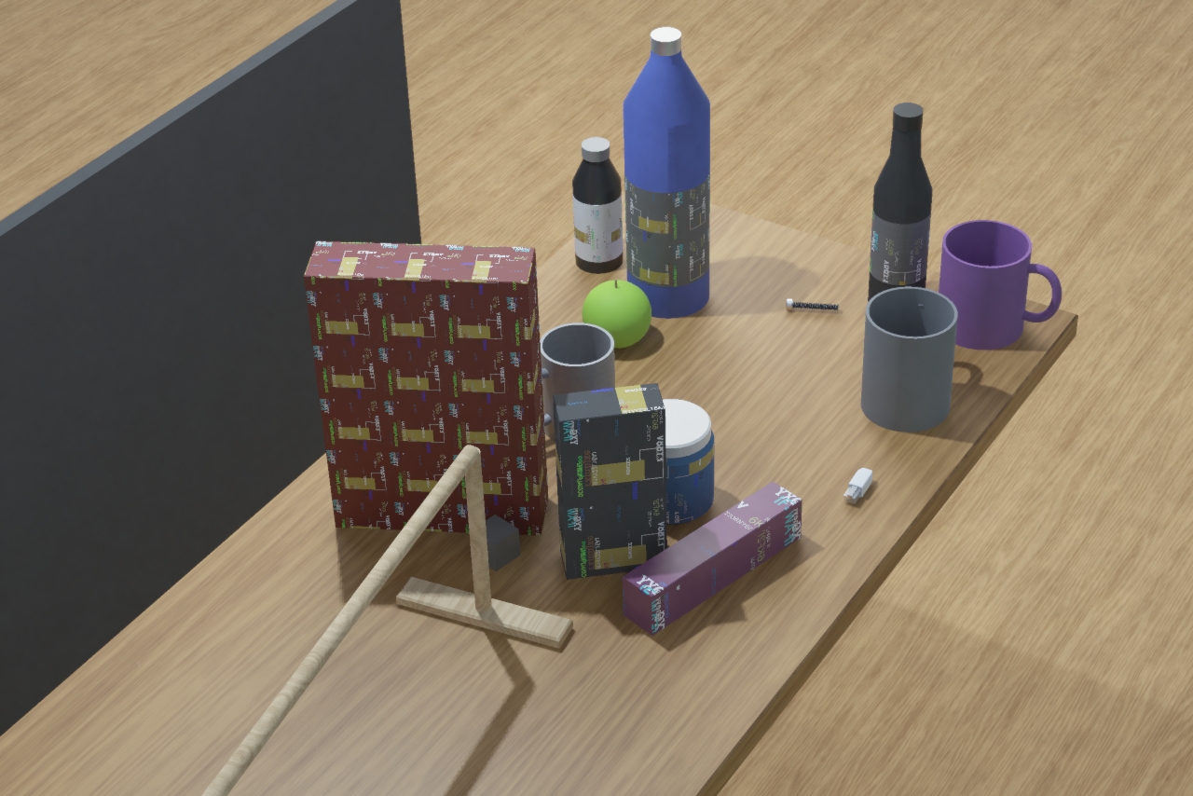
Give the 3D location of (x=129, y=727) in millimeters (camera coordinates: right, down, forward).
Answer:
(-397, 280, 1907)

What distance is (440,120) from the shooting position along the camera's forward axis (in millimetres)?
4319

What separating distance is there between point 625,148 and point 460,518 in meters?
0.443

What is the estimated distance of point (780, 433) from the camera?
2.207 meters

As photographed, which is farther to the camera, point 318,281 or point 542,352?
point 542,352

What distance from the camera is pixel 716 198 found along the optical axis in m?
4.067

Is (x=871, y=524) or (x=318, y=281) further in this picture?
(x=871, y=524)

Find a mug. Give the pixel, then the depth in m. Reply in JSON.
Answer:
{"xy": [991, 282], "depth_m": 2.260}

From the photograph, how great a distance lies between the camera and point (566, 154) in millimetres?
4205

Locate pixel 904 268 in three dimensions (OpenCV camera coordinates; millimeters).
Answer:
(319, -134, 2326)

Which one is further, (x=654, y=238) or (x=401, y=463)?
(x=654, y=238)

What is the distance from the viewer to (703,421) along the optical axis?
207.0cm

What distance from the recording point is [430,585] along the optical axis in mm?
2023

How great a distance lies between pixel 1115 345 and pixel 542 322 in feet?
5.184

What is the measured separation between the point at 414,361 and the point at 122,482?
634 mm

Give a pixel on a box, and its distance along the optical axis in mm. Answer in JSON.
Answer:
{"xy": [711, 557], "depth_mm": 1990}

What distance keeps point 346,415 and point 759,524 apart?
385 mm

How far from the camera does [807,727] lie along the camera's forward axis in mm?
2993

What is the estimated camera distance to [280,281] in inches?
103.50
